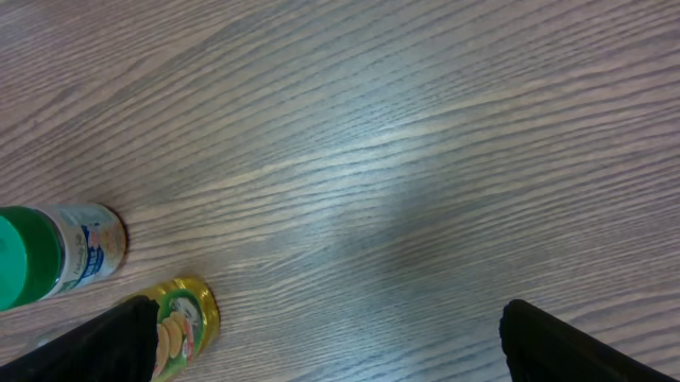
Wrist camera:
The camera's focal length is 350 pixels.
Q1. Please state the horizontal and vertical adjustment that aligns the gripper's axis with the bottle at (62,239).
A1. left: 0.186 m, down: 0.055 m

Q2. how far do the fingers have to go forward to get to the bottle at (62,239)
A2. approximately 0.122 m

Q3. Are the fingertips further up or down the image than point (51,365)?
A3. up

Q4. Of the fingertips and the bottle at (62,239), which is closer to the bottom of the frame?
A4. the fingertips

